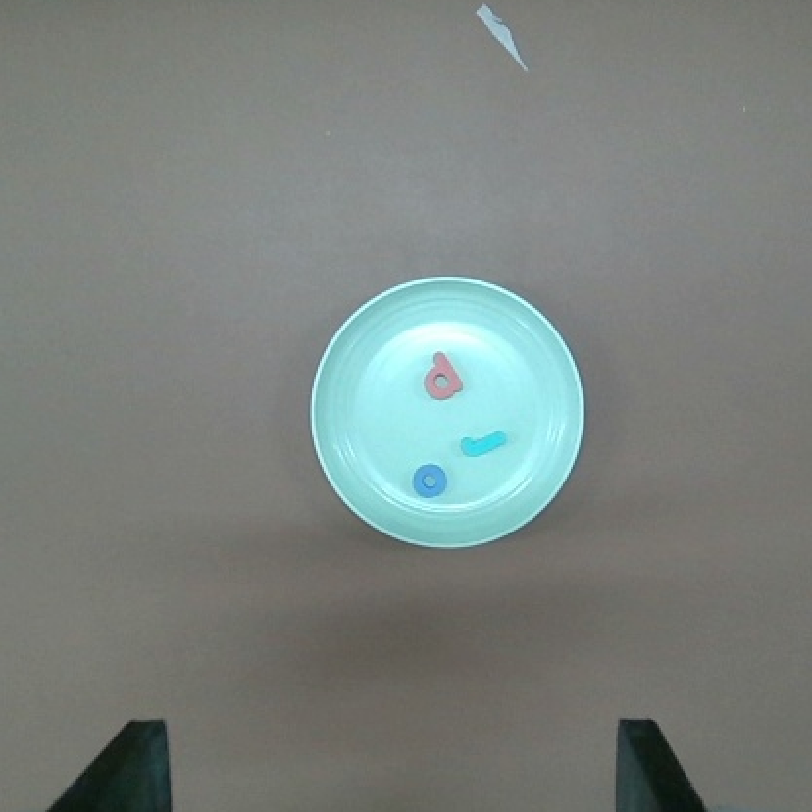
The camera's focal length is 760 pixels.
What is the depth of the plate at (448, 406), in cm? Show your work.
True size ≈ 19.6 cm
Opposite edges: (312, 411), (583, 411)
Apparent size = 583 − 312 = 271 px
Distance from the camera = focal length × true size / apparent size = 760 × 19.6 / 271 = 55.0 cm
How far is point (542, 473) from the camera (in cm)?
56.8
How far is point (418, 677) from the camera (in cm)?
60.3
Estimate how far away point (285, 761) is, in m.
0.611
